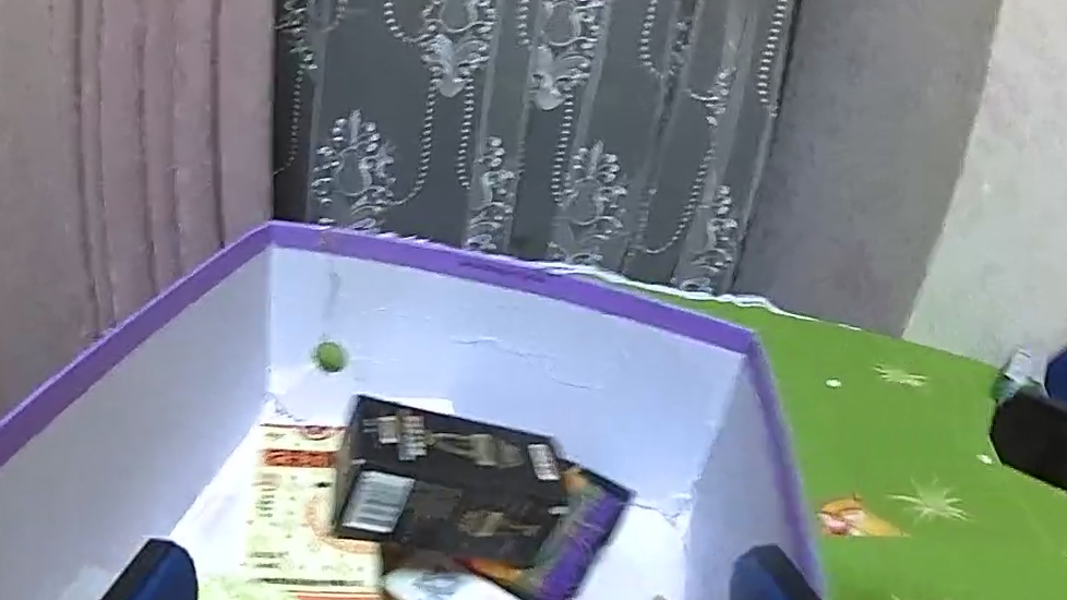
Edge to edge, the black box at x=440, y=482 spans 5 centimetres.
The overall length of the black box at x=440, y=482 works out to 9 centimetres.
